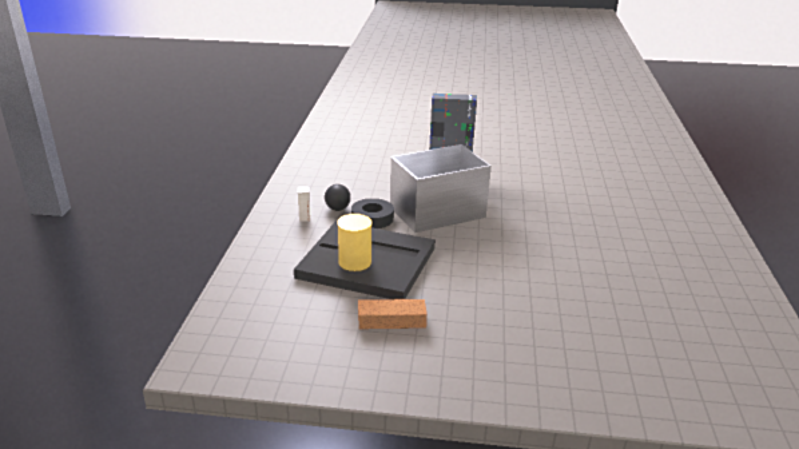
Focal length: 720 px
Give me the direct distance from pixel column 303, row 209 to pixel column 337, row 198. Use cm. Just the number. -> 5.5
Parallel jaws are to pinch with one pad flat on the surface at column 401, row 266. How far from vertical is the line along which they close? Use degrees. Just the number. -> 0
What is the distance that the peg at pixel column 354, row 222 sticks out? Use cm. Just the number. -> 6.1
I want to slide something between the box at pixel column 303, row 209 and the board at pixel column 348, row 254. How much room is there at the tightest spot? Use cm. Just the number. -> 4.7
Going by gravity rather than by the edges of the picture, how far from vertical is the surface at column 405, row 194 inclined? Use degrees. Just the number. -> 0
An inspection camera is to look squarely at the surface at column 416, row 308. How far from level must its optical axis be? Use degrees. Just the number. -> 88
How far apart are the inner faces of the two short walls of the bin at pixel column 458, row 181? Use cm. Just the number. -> 11.8
